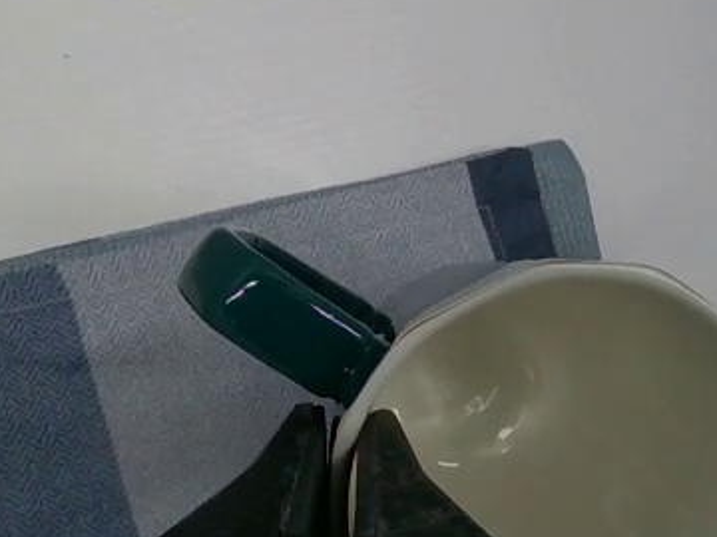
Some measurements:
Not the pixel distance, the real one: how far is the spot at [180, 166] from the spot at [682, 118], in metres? 0.212 m
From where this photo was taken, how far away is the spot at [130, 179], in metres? 0.279 m
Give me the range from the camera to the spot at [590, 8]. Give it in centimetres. 33.9 cm
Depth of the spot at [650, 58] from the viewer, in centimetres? 34.1 cm
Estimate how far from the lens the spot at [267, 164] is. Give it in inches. 11.4 in
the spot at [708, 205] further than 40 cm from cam no
